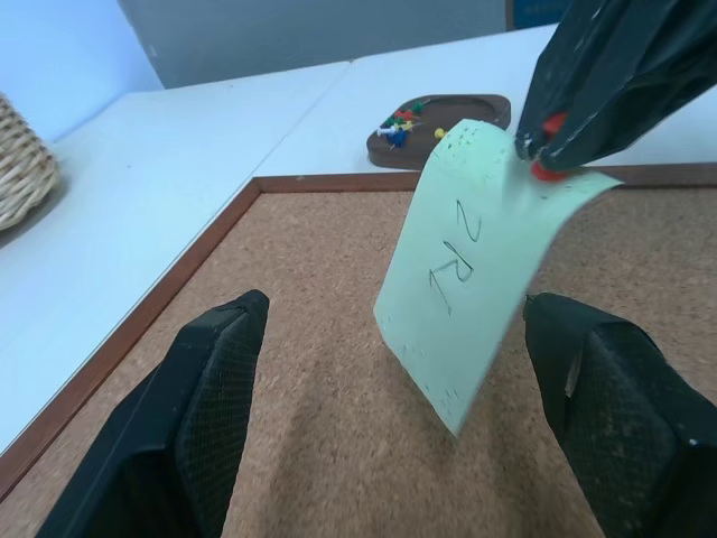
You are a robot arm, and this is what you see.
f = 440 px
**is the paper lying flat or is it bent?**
it's bent, curving down from where it's being held.

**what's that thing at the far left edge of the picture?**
part of a woven basket

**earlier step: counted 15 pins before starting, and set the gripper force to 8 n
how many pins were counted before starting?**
15 pins were counted before starting.

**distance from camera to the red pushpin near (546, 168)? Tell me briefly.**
Looks like 3.5 inches.

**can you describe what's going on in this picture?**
a dark gripper is holding a pale green piece of paper with handwriting on it, along with something red, above a brown cork board with a wooden frame. behind the board on a white surface there's a small dark tray of colourful pins, and part of a woven basket shows at the left edge.

